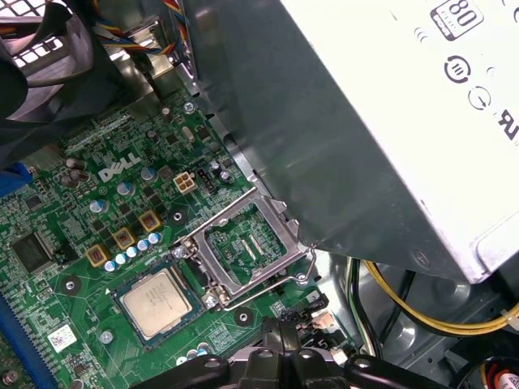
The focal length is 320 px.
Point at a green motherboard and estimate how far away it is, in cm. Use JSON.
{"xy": [75, 297], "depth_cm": 19.1}
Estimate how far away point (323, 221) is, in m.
0.141
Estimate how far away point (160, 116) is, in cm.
20.6
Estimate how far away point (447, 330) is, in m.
0.159
